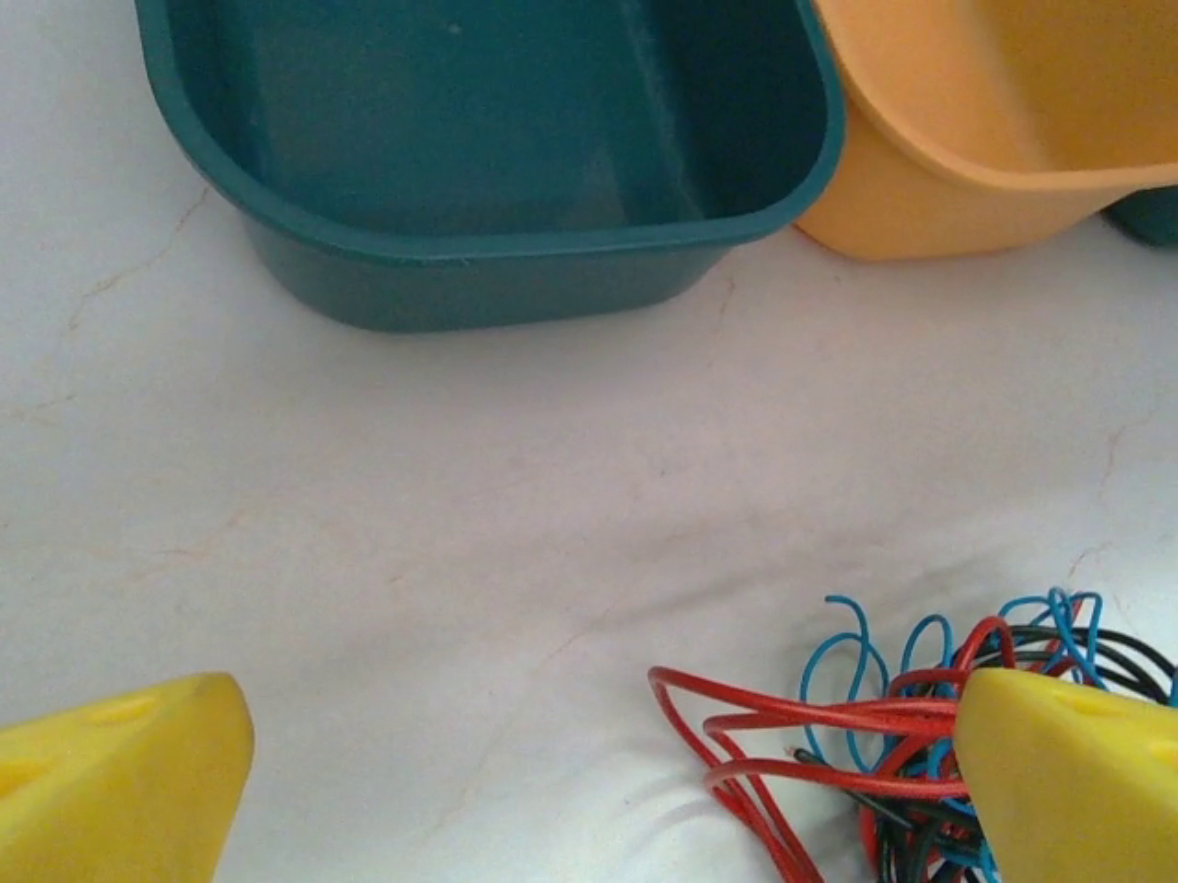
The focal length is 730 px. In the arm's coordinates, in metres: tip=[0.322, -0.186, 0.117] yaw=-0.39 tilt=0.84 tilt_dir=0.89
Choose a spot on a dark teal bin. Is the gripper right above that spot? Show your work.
Dark teal bin: at (438, 164)
Where the gripper would land: (483, 706)
Offset right in the image ~ -0.022 m
Offset up in the image ~ 0.158 m
Image right, in the arm's axes = (cos(yaw), sin(yaw)) = (cos(-0.39), sin(-0.39)) = (0.925, -0.380)
Image up, in the arm's axes = (-sin(yaw), cos(yaw)) = (0.380, 0.925)
Move = offset right * image right + offset up * image up = -0.022 * (0.925, -0.380) + 0.158 * (0.380, 0.925) = (0.040, 0.155) m
Goal = tip + move = (0.322, -0.186) + (0.040, 0.155) = (0.362, -0.031) m
Distance to move = sqrt(0.040**2 + 0.155**2) = 0.160 m
Lined up (within 0.02 m)? 0.160 >= 0.02, so no
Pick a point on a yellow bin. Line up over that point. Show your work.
Yellow bin: at (1004, 118)
Where the gripper would land: (483, 706)
Offset right in the image ~ 0.207 m
Offset up in the image ~ 0.230 m
Image right, in the arm's axes = (cos(yaw), sin(yaw)) = (cos(-0.39), sin(-0.39)) = (0.925, -0.380)
Image up, in the arm's axes = (-sin(yaw), cos(yaw)) = (0.380, 0.925)
Move = offset right * image right + offset up * image up = 0.207 * (0.925, -0.380) + 0.230 * (0.380, 0.925) = (0.279, 0.134) m
Goal = tip + move = (0.322, -0.186) + (0.279, 0.134) = (0.601, -0.052) m
Distance to move = sqrt(0.279**2 + 0.134**2) = 0.310 m
Lined up before moving (within 0.02 m)? 0.310 >= 0.02, so no
